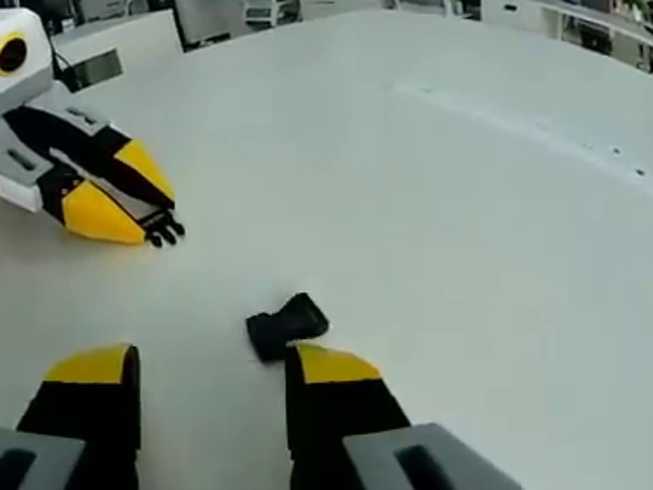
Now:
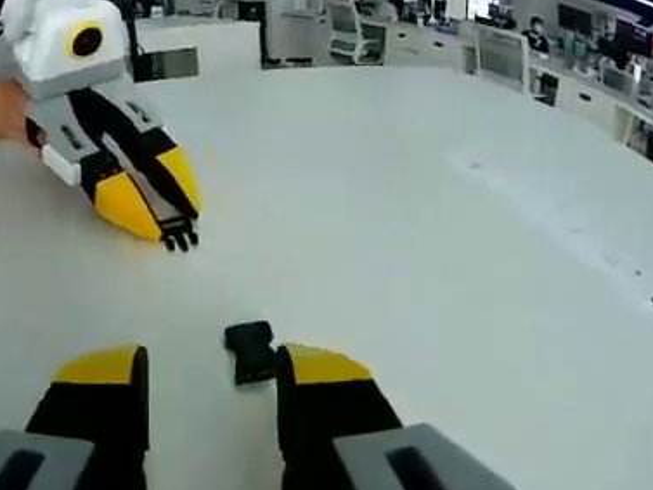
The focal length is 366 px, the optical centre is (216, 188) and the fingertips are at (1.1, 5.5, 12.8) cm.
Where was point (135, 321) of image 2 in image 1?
[136, 325]
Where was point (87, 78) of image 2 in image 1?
[20, 95]
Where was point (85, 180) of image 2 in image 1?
[47, 201]
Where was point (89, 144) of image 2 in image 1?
[41, 162]
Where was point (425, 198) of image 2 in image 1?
[392, 132]
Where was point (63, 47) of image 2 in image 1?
out of view
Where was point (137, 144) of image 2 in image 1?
[90, 149]
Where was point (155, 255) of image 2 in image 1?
[143, 257]
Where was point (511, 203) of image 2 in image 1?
[476, 118]
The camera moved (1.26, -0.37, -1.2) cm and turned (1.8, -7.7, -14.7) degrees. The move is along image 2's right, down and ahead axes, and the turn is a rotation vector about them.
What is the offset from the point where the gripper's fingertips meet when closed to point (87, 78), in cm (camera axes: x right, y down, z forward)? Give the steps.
In image 1: (20, 95)
Lens distortion: too large to triangulate
Estimated depth ≈ 25.9 cm
Right of the camera ≈ -9.9 cm
Down from the camera ≈ -8.4 cm
From the fingertips = (right, down, depth) − fingertips = (-9.9, -8.4, 25.9) − (1.1, 5.5, 12.8) = (-11.0, -13.9, 13.1) cm
Between the fingers? no
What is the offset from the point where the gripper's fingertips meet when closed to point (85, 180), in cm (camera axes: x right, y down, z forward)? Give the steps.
In image 1: (47, 201)
Lens distortion: too large to triangulate
Estimated depth ≈ 22.5 cm
Right of the camera ≈ -8.4 cm
Down from the camera ≈ -0.5 cm
From the fingertips = (right, down, depth) − fingertips = (-8.4, -0.5, 22.5) − (1.1, 5.5, 12.8) = (-9.5, -6.0, 9.7) cm
Between the fingers? no
